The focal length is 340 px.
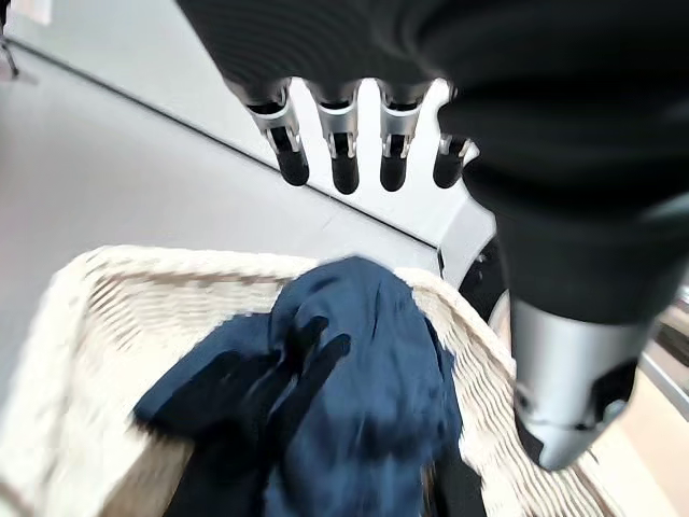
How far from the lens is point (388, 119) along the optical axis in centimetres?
15.6

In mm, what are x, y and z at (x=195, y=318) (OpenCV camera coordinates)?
(-120, 32, 258)

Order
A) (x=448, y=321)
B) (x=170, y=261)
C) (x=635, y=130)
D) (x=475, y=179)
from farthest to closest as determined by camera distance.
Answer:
(x=448, y=321)
(x=170, y=261)
(x=475, y=179)
(x=635, y=130)

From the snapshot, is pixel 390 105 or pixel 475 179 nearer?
pixel 475 179

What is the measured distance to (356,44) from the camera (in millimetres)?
68

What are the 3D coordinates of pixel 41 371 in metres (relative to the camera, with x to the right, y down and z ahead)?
(-0.146, 0.045, 0.158)

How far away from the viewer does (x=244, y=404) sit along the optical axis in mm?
59

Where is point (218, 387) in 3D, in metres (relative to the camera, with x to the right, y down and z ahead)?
(-0.025, 0.020, 0.062)

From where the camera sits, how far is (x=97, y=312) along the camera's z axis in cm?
21.3

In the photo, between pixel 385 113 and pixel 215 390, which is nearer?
pixel 215 390

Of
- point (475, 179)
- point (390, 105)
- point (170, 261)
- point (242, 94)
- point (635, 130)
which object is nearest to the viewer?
point (635, 130)

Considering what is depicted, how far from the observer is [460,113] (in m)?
0.059

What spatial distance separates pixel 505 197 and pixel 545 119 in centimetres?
1.4

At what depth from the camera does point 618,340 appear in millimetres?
61

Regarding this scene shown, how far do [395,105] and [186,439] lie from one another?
14.2 centimetres

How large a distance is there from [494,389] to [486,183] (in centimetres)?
27.9

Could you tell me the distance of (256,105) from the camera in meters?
0.121

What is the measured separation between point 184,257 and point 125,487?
144 mm

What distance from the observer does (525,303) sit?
68mm

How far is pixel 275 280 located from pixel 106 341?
0.119 metres

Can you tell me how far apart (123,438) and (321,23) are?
8.93 inches

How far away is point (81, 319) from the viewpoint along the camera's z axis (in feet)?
0.625

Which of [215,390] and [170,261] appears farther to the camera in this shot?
[170,261]
